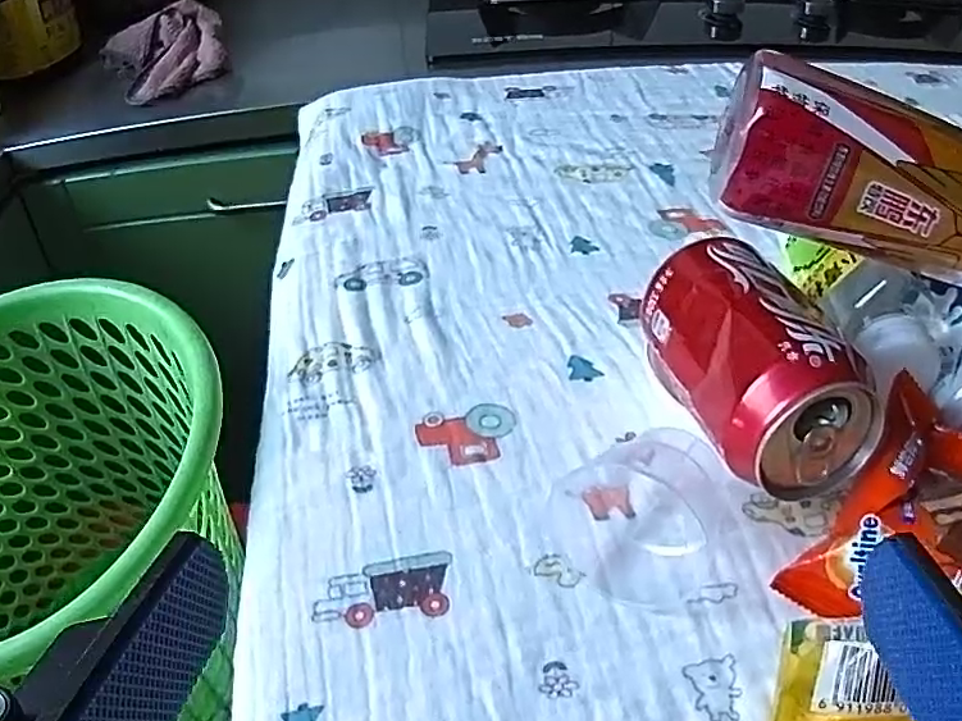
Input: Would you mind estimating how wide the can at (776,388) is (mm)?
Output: 62 millimetres or so.
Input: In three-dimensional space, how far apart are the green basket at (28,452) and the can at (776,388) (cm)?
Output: About 48.9 centimetres.
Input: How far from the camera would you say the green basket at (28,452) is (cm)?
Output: Depth: 46.2 centimetres.
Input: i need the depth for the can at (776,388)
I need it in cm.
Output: That's 26.3 centimetres.
